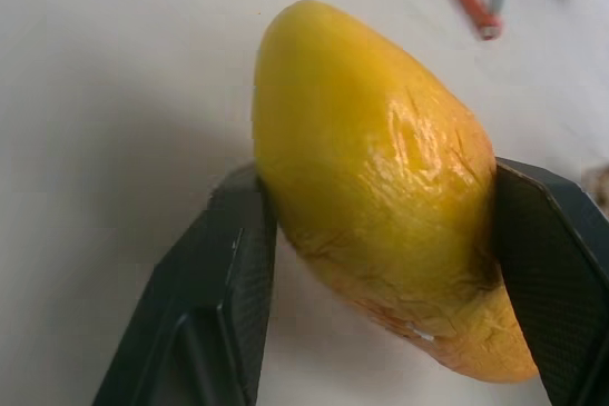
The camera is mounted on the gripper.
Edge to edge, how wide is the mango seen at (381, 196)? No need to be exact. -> 4 centimetres
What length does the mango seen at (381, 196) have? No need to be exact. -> 7 centimetres
